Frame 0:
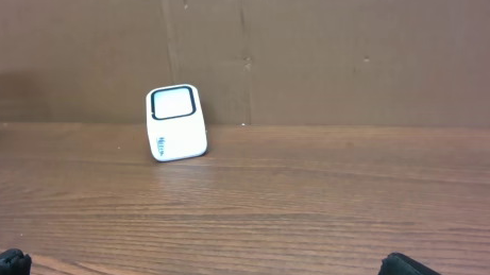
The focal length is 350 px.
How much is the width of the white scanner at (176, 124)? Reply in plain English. A gripper closing on the white scanner at (176, 124) needs an opening of about 4in.
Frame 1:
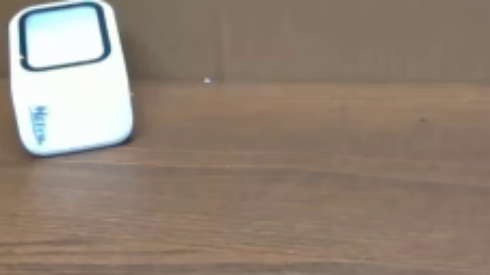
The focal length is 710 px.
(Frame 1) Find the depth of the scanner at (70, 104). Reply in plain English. The depth of the scanner at (70, 104) is 21in.
